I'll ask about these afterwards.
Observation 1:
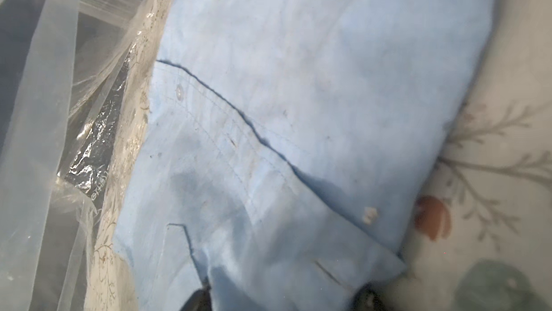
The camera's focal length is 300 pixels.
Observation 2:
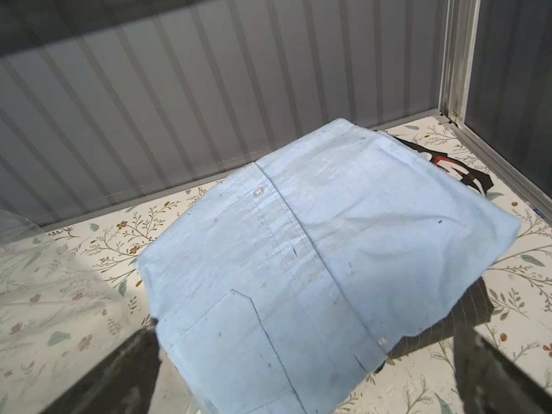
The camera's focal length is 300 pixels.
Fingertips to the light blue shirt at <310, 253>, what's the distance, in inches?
Approx. 6.1 inches

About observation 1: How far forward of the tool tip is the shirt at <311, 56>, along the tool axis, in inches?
Approx. 1.8 inches

